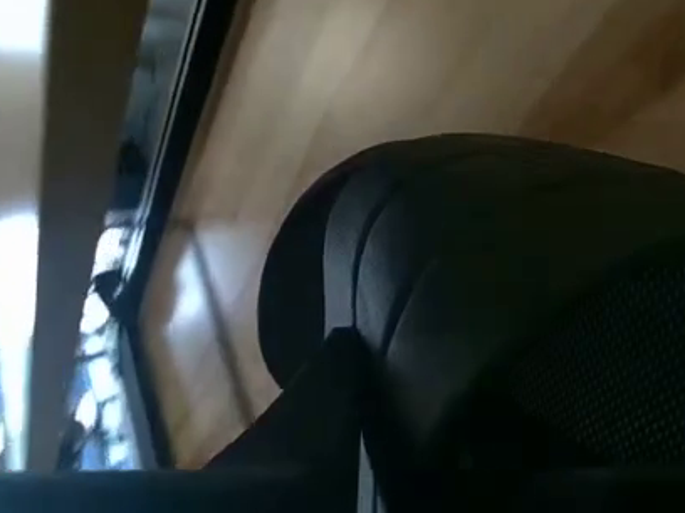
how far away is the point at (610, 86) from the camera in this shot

0.15 m or so.

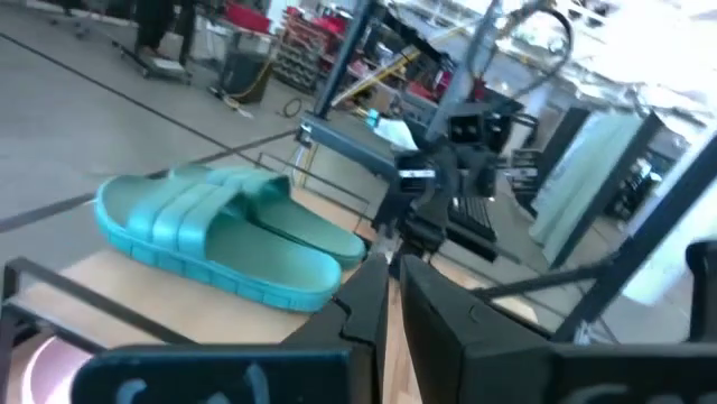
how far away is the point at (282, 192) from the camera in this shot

0.50 m or so.

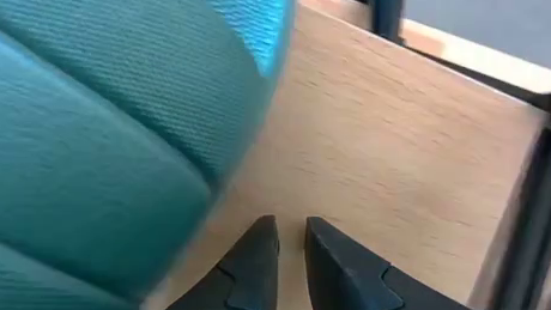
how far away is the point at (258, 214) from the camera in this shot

0.10 m or so.

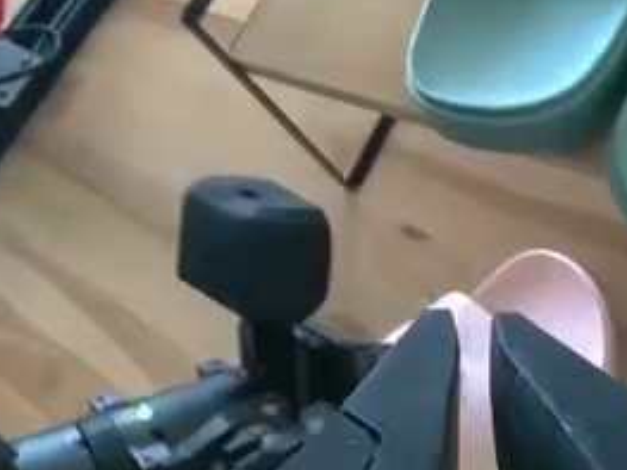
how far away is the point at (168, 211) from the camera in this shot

0.55 m or so.

